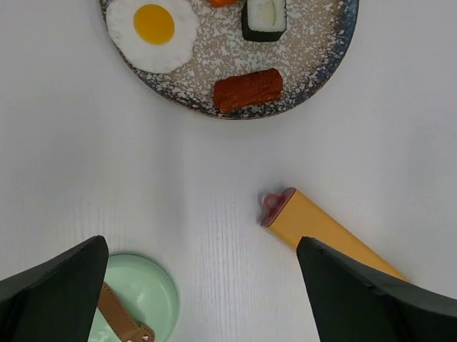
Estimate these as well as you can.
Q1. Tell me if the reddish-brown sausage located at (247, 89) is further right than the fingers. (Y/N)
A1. Y

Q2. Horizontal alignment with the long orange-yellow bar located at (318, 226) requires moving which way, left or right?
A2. Right

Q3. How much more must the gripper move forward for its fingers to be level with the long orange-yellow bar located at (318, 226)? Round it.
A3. 12 centimetres

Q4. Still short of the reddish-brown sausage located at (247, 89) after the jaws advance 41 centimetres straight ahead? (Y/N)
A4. N

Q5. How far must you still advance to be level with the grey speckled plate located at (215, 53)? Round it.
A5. 26 centimetres

